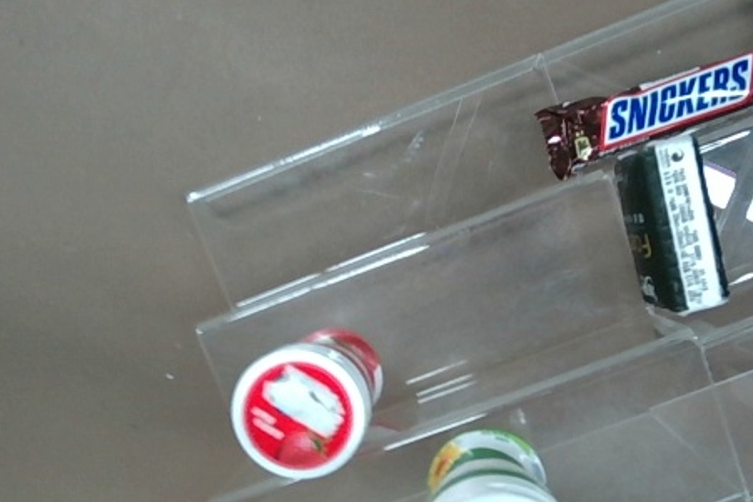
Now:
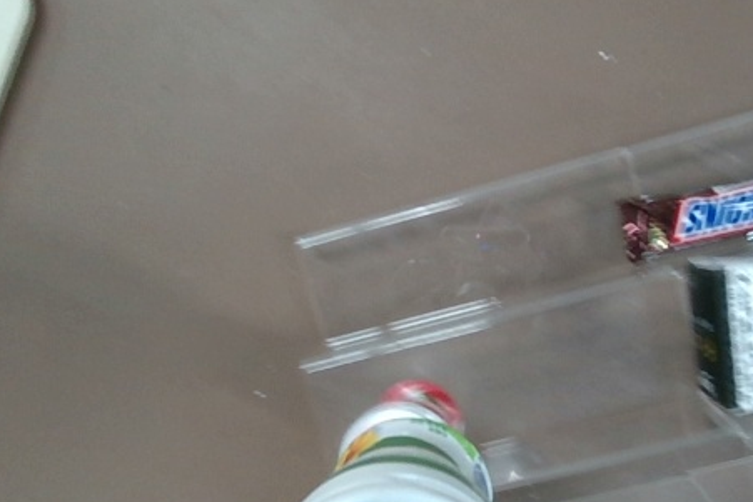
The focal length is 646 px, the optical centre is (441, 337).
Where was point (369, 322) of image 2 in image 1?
[278, 278]
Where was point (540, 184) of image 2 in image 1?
[451, 105]
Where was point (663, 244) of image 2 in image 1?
[590, 153]
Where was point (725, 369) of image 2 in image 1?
[668, 267]
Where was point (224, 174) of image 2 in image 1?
[96, 130]
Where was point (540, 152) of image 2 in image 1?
[447, 69]
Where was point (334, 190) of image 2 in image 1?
[223, 136]
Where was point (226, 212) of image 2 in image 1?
[104, 173]
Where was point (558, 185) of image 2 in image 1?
[471, 105]
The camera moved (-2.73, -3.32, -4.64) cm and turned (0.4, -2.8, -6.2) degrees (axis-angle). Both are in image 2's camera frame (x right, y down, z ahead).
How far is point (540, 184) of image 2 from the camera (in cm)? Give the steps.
In image 1: (451, 105)
Lens distortion: small
With the camera's turn undone = (451, 105) rotated by (-0.4, 2.8, 6.2) degrees = (507, 114)
Shift in y = 114 − 184 = -70 px
Pixels from centre = 114 − 337 = -223 px
Depth = (focal length × move down − pixels from centre × move ahead) ÷ shift = (646 × (-3.32) − (-223) × (-4.64)) ÷ (-70) = (-2144.72 − 1034.72) ÷ (-70) = -3179.44 ÷ (-70) = 45.4 cm
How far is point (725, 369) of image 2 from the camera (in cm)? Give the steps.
In image 1: (668, 267)
Lens distortion: small
With the camera's turn undone = (668, 267) rotated by (-0.4, 2.8, 6.2) degrees = (710, 297)
Shift in y = 297 − 369 = -72 px
Pixels from centre = 297 − 337 = -40 px
Depth = (focal length × move down − pixels from centre × move ahead) ÷ shift = (646 × (-3.32) − (-40) × (-4.64)) ÷ (-72) = (-2144.72 − 185.6) ÷ (-72) = -2330.32 ÷ (-72) = 32.4 cm
